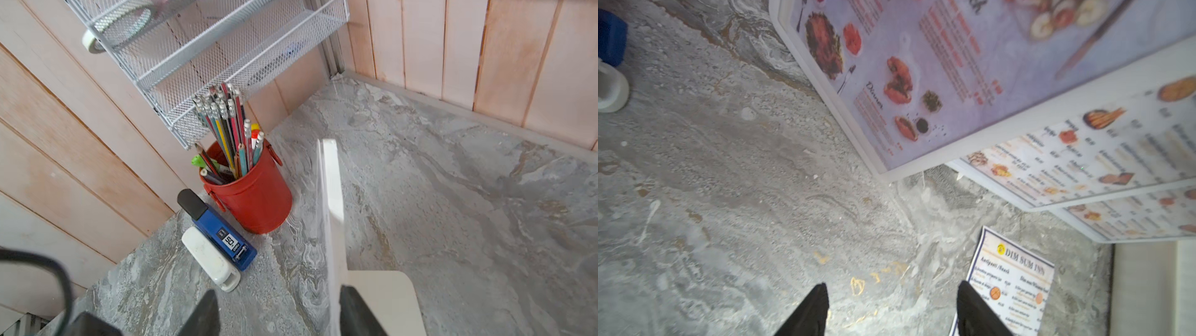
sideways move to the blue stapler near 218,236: 3.8 inches to the left.
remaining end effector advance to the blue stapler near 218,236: 9.2 inches.
